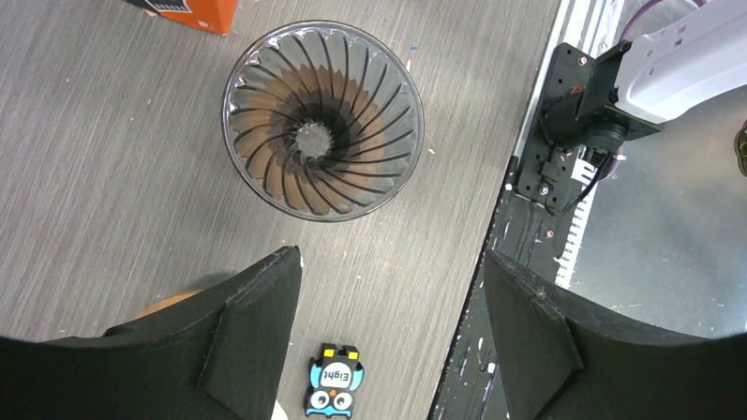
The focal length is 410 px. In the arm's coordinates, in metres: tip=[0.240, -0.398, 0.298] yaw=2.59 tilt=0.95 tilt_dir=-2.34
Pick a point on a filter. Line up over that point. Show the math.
Filter: pixel (321, 118)
Going straight down, the gripper lands at: (315, 235)
Offset right in the image ≈ -0.010 m
Offset up in the image ≈ 0.087 m
Image right, in the arm's axes = (cos(yaw), sin(yaw)) = (cos(2.59), sin(2.59)) = (-0.852, 0.524)
Image up, in the arm's axes = (-sin(yaw), cos(yaw)) = (-0.524, -0.852)
Move = offset right * image right + offset up * image up = -0.010 * (-0.852, 0.524) + 0.087 * (-0.524, -0.852) = (-0.037, -0.079) m
Goal = tip + move = (0.240, -0.398) + (-0.037, -0.079) = (0.203, -0.477) m
Distance to move = sqrt((-0.037)^2 + (-0.079)^2) = 0.087 m
Lined up already (within 0.02 m)? 0.087 >= 0.02, so no
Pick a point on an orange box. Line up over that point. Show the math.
Orange box: pixel (191, 1)
Going straight down, the gripper lands at: (315, 235)
Offset right in the image ≈ -0.110 m
Offset up in the image ≈ 0.194 m
Image right, in the arm's axes = (cos(yaw), sin(yaw)) = (cos(2.59), sin(2.59)) = (-0.852, 0.524)
Image up, in the arm's axes = (-sin(yaw), cos(yaw)) = (-0.524, -0.852)
Move = offset right * image right + offset up * image up = -0.110 * (-0.852, 0.524) + 0.194 * (-0.524, -0.852) = (-0.008, -0.223) m
Goal = tip + move = (0.240, -0.398) + (-0.008, -0.223) = (0.232, -0.621) m
Distance to move = sqrt((-0.008)^2 + (-0.223)^2) = 0.223 m
Lined up already (within 0.02 m)? 0.223 >= 0.02, so no
